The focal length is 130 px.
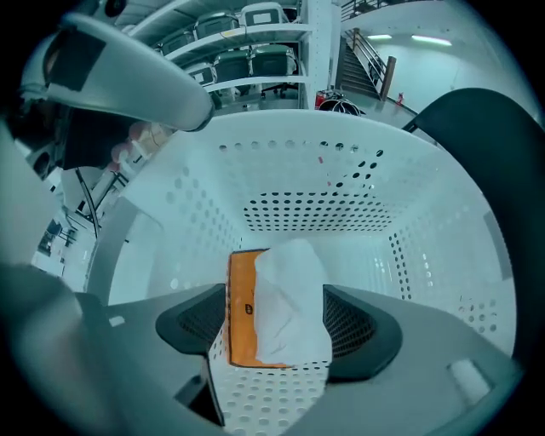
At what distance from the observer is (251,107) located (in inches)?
35.59

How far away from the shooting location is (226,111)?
50.10 inches

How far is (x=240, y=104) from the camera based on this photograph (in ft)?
2.918

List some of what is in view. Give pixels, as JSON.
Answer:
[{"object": "white perforated basket", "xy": [306, 184]}, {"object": "orange tissue pack", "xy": [242, 311]}]

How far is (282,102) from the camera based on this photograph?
3.967 ft
